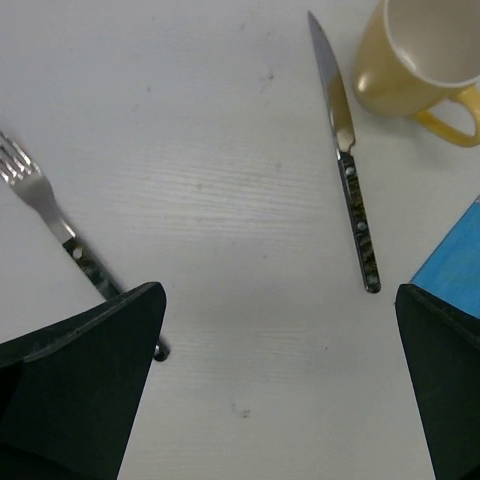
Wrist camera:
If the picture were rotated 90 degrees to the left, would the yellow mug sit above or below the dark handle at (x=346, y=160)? Above
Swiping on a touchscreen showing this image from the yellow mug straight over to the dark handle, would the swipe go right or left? Left
